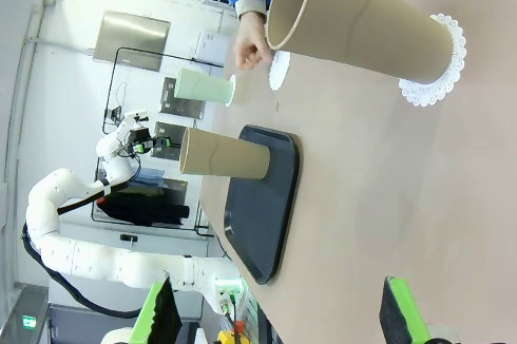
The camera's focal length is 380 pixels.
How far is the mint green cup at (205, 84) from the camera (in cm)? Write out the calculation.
True size ≈ 7.5 cm
Opposite edges: (202, 100), (207, 74)
Size in the image = √((207 − 202)² + (100 − 74)²) = 26 px
Depth = focal length × true size ÷ size in the image = 380 × 7.5 ÷ 26 = 109.6 cm
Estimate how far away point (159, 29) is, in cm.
406.1
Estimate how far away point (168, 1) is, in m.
4.041
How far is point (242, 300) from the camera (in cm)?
114.0
